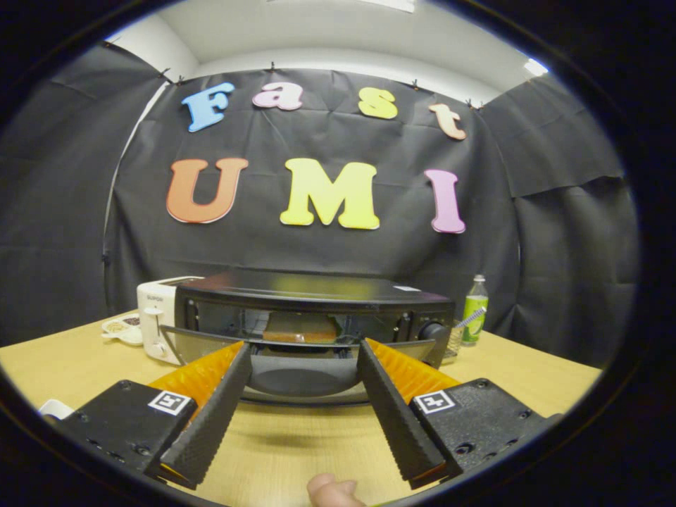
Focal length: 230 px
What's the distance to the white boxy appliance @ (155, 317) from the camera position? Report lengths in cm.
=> 26.8 cm
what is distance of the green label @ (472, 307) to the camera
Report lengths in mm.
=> 479 mm
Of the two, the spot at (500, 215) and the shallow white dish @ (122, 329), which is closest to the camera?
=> the shallow white dish @ (122, 329)
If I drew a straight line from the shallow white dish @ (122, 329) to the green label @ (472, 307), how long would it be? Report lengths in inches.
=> 32.4 in
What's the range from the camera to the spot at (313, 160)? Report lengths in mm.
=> 779 mm
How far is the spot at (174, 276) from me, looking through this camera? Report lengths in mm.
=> 623 mm
